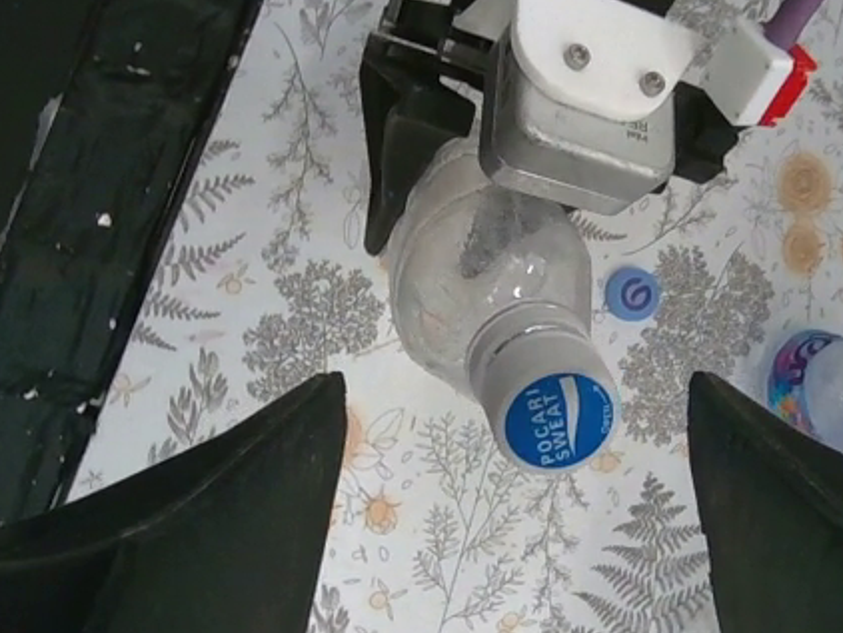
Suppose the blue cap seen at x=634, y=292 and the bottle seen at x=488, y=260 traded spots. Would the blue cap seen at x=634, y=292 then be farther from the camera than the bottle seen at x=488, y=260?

no

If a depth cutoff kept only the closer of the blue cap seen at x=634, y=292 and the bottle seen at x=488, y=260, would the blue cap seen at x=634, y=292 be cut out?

yes

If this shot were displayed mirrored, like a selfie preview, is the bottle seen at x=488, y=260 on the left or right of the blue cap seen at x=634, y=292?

right

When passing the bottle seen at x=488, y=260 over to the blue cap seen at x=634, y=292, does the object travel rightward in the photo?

yes

